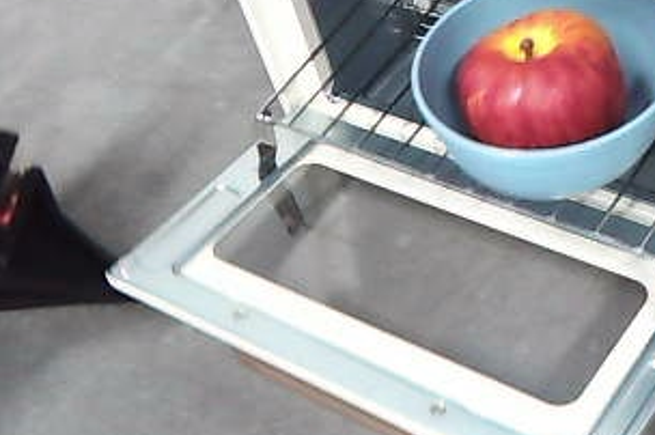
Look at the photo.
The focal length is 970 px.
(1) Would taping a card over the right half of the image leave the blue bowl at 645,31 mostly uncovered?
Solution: no
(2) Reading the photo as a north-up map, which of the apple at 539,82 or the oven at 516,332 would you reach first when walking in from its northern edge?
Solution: the apple
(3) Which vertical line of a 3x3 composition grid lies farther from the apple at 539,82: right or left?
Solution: left
